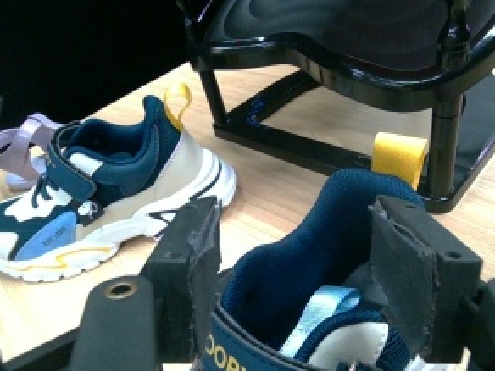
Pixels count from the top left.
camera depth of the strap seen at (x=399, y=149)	149 mm
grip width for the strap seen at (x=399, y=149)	20 mm
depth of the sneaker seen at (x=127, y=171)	265 mm
